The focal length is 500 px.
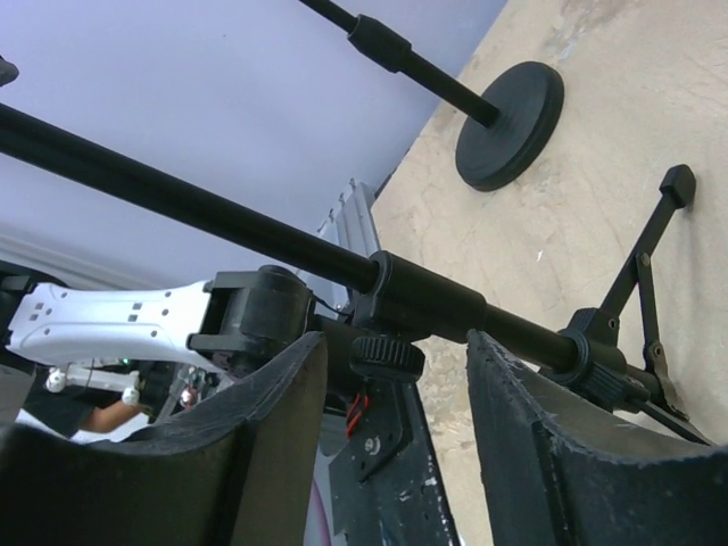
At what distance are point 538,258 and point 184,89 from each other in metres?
0.46

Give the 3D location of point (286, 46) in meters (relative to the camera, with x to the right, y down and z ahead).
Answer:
(-0.086, -0.253, 0.560)

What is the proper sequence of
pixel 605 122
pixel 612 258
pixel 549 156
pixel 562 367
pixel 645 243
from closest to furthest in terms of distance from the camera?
pixel 562 367
pixel 645 243
pixel 612 258
pixel 605 122
pixel 549 156

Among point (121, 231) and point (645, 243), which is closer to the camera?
point (645, 243)

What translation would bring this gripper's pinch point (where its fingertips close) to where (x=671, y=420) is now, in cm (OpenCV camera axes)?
(11.7, 3.2, 4.3)

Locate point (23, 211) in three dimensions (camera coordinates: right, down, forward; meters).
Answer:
(-0.428, -0.078, 0.649)

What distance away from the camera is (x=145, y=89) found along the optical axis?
1.885 ft

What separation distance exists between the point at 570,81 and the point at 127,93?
1.564 ft

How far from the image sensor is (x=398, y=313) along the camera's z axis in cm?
14.6

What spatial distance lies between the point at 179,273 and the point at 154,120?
228mm

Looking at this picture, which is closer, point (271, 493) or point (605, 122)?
point (271, 493)

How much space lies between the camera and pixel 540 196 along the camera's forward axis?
1.113 ft

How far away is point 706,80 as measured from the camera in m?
0.25

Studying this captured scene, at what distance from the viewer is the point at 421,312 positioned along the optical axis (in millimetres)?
149

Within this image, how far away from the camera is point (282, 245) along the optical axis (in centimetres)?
13.9

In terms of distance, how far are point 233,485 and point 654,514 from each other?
1.85 inches

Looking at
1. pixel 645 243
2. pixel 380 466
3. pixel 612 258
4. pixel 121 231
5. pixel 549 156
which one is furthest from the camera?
pixel 121 231

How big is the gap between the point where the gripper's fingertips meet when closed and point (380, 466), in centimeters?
26.5

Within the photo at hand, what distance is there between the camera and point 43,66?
550mm

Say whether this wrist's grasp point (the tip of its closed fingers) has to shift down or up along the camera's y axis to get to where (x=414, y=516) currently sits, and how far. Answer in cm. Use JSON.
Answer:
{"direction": "down", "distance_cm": 13.6}

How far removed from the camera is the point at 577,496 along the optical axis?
0.192ft

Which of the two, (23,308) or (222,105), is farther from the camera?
(222,105)

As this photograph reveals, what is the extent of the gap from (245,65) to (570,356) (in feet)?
1.70

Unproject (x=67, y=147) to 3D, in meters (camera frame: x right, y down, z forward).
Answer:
(-0.069, -0.029, 0.120)

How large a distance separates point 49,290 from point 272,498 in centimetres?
45.5

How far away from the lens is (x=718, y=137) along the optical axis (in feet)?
0.77

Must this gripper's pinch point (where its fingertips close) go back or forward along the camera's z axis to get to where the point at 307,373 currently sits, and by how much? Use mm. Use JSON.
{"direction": "back", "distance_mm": 25}
